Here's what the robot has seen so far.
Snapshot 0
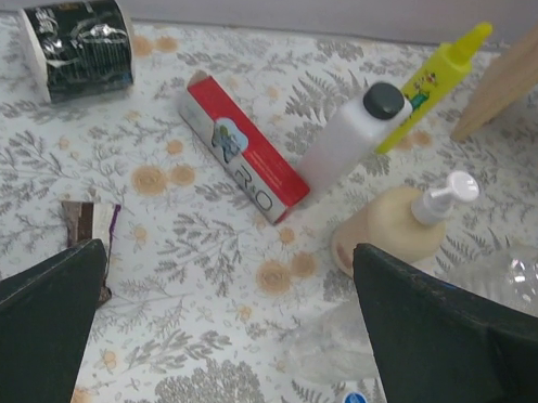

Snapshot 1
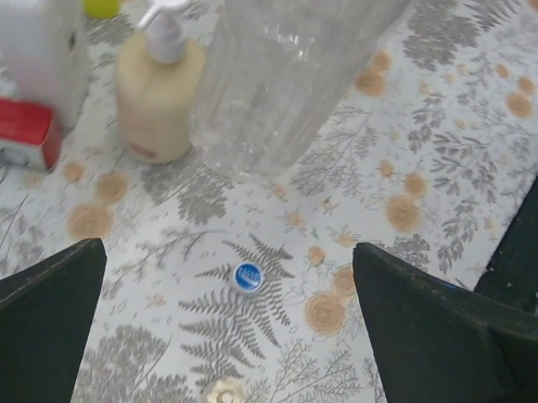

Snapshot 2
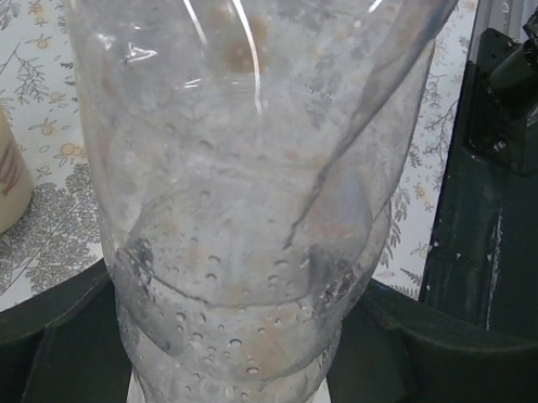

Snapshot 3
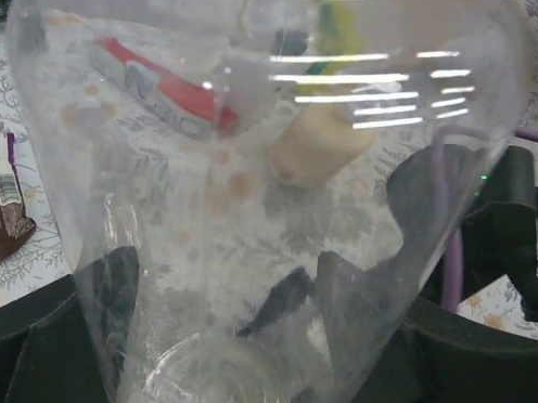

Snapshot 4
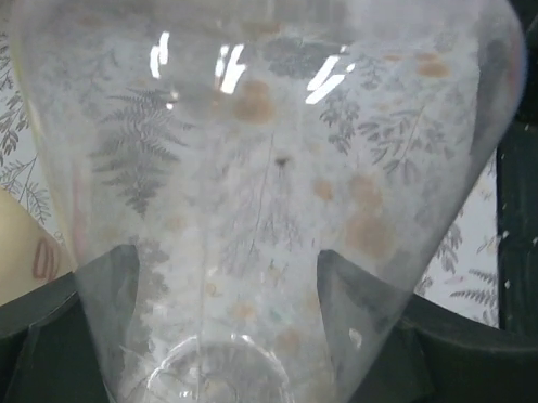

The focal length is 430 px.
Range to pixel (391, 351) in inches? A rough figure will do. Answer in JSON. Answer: {"answer_in": 3}
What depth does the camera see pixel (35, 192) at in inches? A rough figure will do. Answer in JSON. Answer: {"answer_in": 14}
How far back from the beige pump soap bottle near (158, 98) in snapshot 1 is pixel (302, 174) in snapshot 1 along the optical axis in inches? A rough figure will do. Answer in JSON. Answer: {"answer_in": 6}
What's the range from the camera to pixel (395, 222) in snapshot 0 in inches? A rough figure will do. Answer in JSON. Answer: {"answer_in": 16}
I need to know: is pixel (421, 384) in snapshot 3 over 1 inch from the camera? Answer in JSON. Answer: {"answer": true}
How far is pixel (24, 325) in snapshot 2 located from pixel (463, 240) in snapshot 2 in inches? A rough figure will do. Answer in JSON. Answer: {"answer_in": 17}
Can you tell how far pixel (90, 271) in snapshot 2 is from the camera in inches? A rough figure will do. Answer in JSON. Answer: {"answer_in": 4}
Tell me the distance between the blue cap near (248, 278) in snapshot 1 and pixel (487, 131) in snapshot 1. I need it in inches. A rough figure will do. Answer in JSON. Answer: {"answer_in": 15}
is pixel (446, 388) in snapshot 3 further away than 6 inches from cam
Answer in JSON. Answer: {"answer": false}
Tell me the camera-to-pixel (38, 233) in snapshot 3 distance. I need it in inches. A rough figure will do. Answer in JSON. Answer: {"answer_in": 15}
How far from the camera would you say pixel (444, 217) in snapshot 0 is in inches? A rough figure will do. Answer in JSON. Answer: {"answer_in": 16}
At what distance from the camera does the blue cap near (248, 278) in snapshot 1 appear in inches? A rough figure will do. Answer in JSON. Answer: {"answer_in": 15}
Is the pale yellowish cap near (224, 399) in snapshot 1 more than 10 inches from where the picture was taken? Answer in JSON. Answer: {"answer": true}
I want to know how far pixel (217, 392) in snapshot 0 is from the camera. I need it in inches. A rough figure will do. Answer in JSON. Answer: {"answer_in": 17}
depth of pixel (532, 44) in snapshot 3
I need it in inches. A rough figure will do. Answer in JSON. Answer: {"answer_in": 30}
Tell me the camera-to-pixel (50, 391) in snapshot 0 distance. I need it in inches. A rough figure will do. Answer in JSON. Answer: {"answer_in": 4}
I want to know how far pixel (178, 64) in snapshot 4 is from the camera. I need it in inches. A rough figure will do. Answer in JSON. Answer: {"answer_in": 18}
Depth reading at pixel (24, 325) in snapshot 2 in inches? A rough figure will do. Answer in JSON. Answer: {"answer_in": 3}
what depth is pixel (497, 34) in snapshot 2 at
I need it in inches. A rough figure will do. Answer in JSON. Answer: {"answer_in": 22}
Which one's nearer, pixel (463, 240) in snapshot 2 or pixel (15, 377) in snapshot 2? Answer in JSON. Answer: {"answer": "pixel (15, 377) in snapshot 2"}
